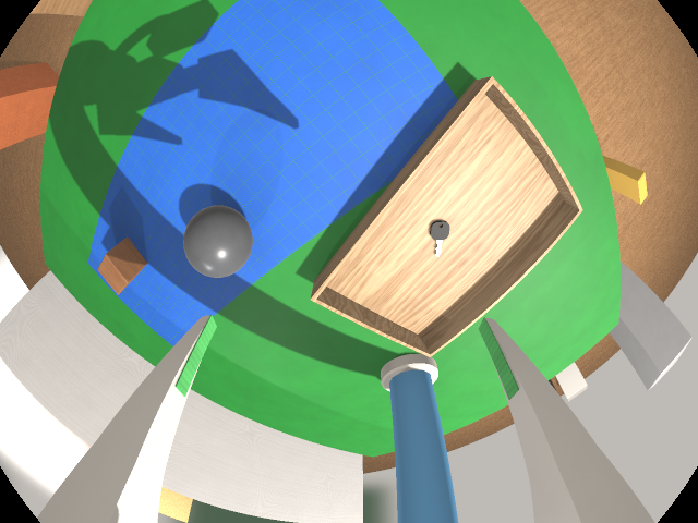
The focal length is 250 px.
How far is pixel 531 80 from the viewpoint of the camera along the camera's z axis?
0.149 metres

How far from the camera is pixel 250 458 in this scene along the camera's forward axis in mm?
470

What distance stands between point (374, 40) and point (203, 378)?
58.2 cm

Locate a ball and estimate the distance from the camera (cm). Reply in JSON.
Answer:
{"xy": [217, 241], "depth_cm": 18.1}

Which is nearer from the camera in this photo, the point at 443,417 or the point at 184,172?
the point at 184,172

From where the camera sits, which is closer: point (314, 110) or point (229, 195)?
point (314, 110)

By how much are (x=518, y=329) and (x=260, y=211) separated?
1.289 ft

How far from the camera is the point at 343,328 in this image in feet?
1.023

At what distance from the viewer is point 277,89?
0.561ft

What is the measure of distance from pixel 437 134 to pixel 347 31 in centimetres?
11.6

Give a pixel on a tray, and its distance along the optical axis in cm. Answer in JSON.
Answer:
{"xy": [483, 213], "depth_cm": 22.3}

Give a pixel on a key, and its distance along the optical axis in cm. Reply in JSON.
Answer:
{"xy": [438, 233], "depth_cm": 23.3}

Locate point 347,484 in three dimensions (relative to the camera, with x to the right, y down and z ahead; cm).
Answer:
(-0.5, 71.0, 58.0)

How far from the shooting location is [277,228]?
0.240m

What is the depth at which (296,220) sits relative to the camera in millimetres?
235

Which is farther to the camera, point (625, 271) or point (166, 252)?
point (625, 271)

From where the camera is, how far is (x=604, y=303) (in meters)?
0.301

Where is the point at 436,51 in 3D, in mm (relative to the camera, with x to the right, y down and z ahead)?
(73, -175, 150)

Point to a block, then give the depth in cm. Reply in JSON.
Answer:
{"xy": [121, 265], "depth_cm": 22.2}

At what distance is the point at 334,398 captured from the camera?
1.361ft

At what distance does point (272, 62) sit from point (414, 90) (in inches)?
4.80
